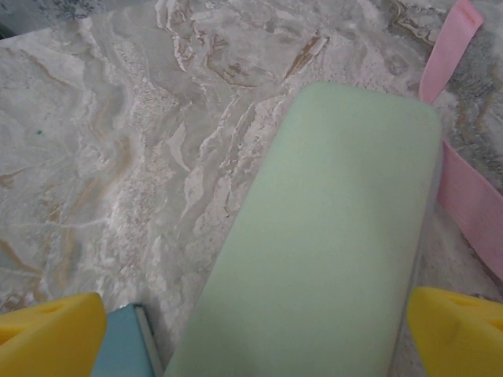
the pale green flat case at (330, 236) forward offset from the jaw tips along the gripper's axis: 2.7 centimetres
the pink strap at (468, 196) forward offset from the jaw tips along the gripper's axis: 7.6 centimetres
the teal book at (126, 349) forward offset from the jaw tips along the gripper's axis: 2.3 centimetres
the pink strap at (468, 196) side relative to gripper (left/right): right
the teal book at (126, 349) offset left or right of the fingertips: left by 5.7 centimetres
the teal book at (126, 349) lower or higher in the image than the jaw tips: lower
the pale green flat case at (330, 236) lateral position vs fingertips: right by 2.8 centimetres
